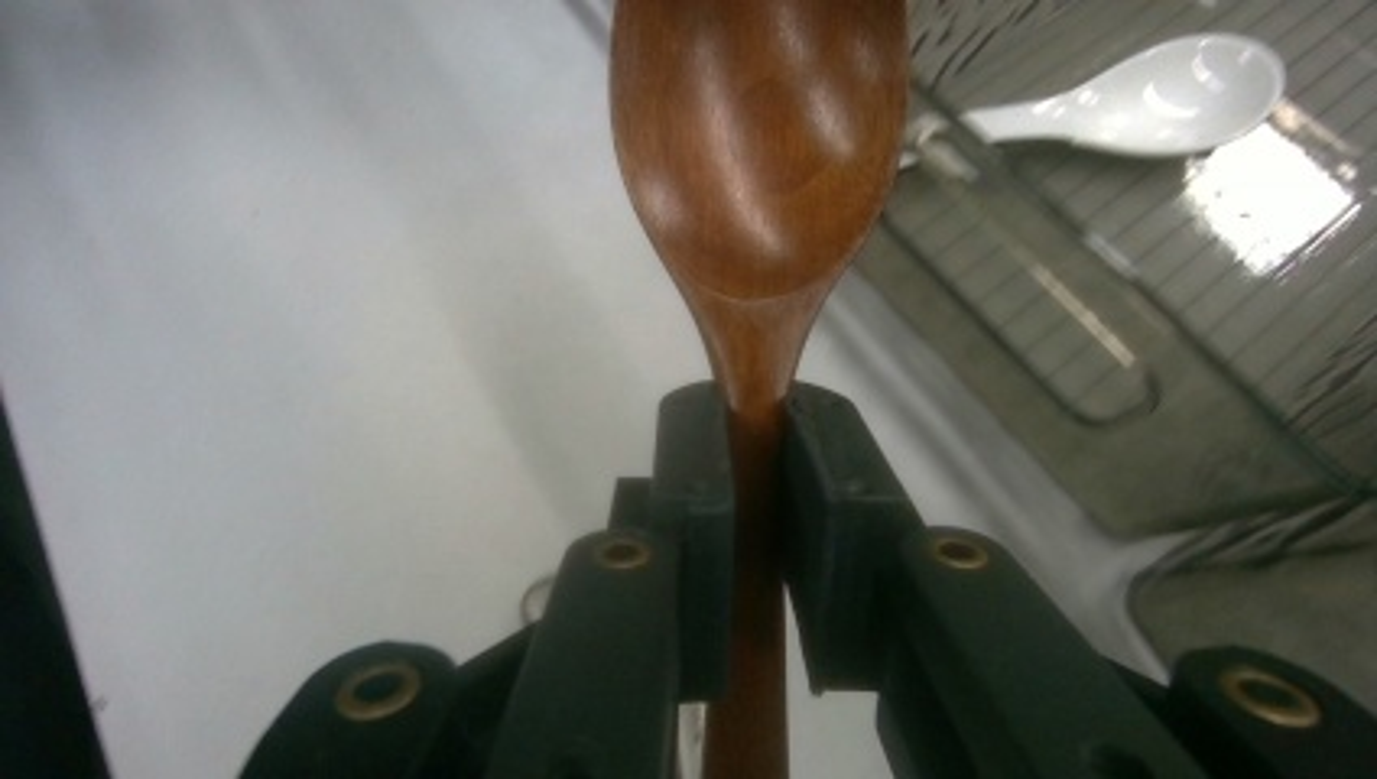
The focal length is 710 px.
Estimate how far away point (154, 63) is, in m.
0.248
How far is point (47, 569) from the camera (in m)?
0.189
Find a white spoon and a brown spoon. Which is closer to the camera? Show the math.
White spoon: pixel (1183, 98), depth ~ 22.8 cm
Brown spoon: pixel (758, 82), depth ~ 7.6 cm
Comparison: 7.6 < 22.8
Answer: brown spoon
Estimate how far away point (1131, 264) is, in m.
0.230
